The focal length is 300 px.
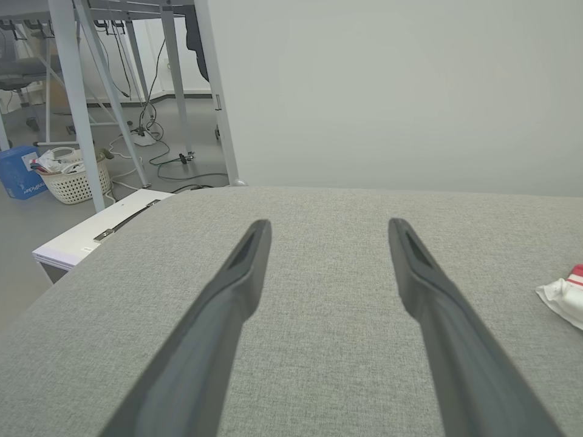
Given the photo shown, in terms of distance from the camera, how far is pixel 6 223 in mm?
1194

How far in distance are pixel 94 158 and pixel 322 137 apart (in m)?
0.792

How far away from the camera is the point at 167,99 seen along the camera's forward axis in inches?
115.87

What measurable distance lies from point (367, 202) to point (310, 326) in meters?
0.218

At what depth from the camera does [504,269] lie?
26.9 cm

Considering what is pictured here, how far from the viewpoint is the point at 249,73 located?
620 mm

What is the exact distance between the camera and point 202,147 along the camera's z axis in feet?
5.932

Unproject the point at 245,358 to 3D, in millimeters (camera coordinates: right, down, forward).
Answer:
(-34, 106, 229)

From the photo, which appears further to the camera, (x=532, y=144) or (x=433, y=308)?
(x=532, y=144)

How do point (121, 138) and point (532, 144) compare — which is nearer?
point (532, 144)

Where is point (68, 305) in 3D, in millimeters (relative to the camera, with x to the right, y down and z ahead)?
(-216, 85, 302)

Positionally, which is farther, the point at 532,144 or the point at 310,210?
the point at 532,144

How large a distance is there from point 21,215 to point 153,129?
1005 millimetres

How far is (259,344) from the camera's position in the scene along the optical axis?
237 millimetres

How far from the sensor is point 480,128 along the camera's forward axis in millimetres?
555

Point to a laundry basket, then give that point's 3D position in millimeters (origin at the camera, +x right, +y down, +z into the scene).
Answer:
[74,176], at (-855, -168, 1214)

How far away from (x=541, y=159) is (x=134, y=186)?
1.452 meters

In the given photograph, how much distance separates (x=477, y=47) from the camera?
0.483 meters
